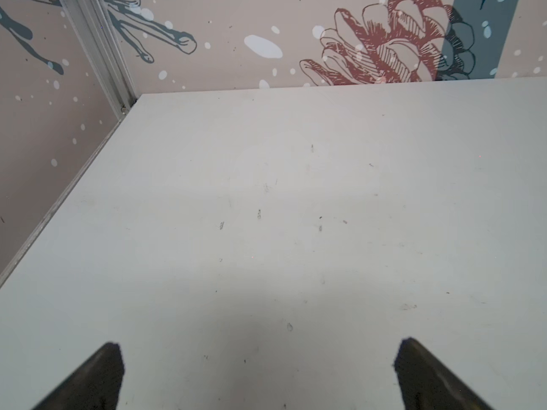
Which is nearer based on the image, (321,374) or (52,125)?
(321,374)

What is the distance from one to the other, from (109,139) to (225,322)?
0.319 meters

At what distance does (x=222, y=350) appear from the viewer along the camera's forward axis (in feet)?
0.708

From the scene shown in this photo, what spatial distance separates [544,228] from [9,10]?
0.609 metres

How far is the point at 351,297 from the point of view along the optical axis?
0.777 ft

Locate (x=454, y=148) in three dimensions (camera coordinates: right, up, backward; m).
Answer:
(0.208, 0.062, -0.342)

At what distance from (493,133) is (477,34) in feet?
0.608

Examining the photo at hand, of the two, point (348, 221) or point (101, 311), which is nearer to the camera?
point (101, 311)

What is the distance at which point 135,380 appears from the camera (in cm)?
20.5

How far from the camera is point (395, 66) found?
1.549 ft

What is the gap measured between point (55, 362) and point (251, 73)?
0.449m

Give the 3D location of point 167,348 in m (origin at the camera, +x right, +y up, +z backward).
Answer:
(-0.082, -0.102, -0.218)

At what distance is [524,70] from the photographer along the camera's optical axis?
465mm

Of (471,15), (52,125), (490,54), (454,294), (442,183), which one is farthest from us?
(490,54)

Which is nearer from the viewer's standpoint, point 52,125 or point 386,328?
point 386,328

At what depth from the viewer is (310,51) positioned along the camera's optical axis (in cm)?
46.3

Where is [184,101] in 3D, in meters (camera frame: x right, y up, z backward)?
(-0.150, 0.162, -0.459)

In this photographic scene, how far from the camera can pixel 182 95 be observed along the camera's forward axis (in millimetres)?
473

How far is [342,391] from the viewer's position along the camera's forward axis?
7.77 inches

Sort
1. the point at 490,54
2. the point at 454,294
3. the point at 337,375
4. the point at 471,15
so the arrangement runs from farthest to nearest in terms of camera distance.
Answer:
the point at 490,54 → the point at 471,15 → the point at 454,294 → the point at 337,375

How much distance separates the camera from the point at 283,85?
501mm

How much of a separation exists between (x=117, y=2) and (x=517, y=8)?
0.597m

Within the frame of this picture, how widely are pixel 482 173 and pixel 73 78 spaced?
1.843 feet
